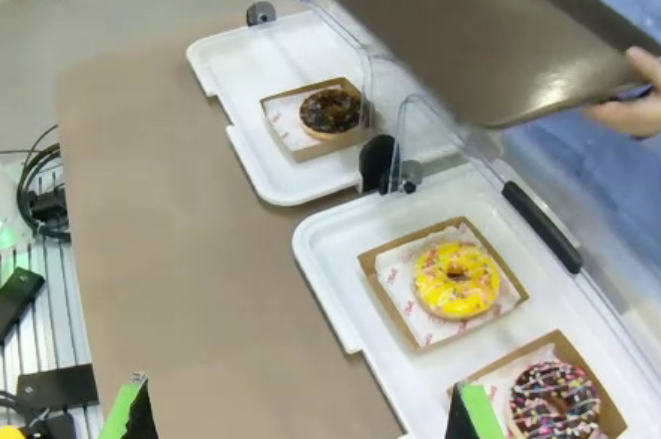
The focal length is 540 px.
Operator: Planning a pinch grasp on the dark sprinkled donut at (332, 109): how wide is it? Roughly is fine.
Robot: 8 cm
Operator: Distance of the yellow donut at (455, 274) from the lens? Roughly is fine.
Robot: 55 cm
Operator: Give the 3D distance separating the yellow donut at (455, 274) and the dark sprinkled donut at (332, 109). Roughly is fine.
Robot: 32 cm
